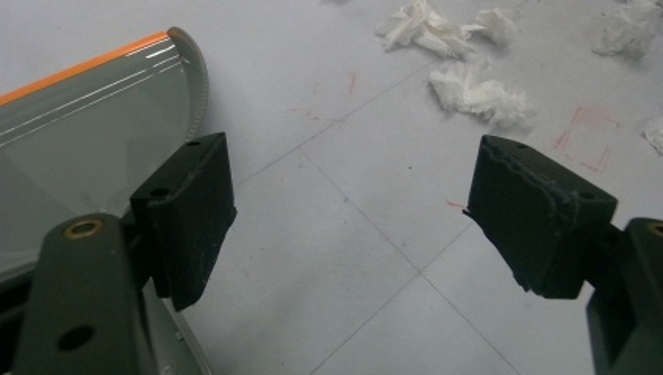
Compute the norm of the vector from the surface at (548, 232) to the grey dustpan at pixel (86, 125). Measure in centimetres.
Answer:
23.4
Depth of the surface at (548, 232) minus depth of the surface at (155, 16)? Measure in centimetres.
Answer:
-17.7
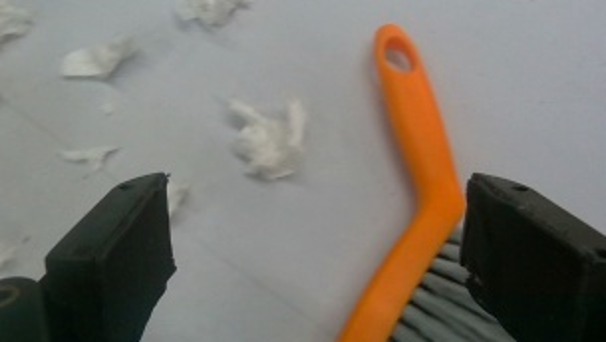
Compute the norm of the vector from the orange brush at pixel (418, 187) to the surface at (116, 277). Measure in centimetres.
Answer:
15.6
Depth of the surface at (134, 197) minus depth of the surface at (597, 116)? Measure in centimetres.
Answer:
-14.5
